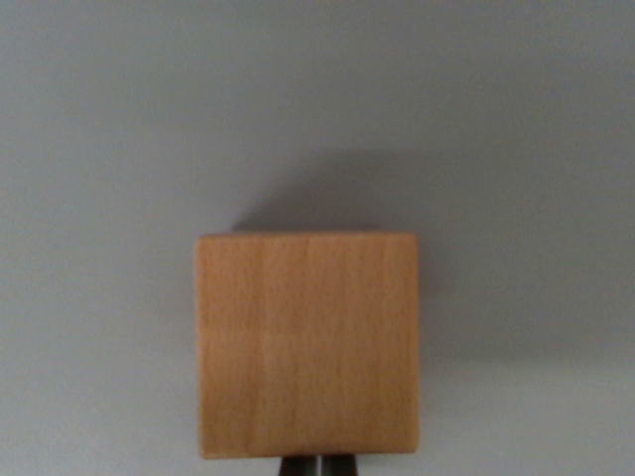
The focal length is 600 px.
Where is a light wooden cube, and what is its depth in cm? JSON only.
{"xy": [308, 316], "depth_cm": 11.8}
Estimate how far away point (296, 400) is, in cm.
11.9
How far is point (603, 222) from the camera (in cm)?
15.9
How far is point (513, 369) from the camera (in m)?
0.161
